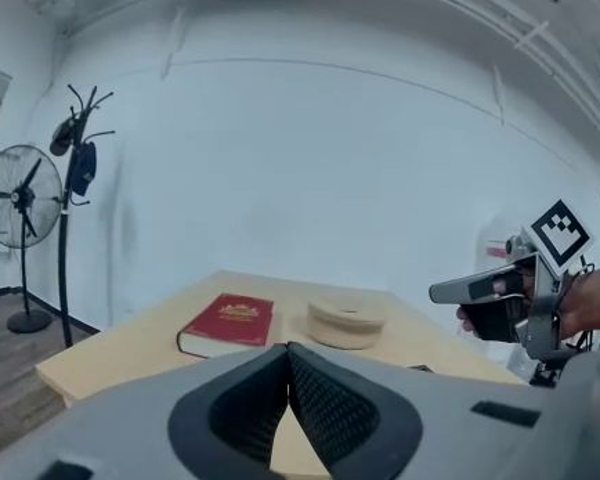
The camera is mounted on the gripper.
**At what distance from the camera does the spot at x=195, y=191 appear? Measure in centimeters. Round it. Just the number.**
112

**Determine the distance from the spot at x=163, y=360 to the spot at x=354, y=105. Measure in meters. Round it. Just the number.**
1.47

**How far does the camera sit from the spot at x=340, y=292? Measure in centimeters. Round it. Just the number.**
104

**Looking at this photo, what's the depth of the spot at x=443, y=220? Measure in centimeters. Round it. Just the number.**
118

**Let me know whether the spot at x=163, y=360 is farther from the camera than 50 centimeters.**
nope

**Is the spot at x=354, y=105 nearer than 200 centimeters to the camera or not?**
yep

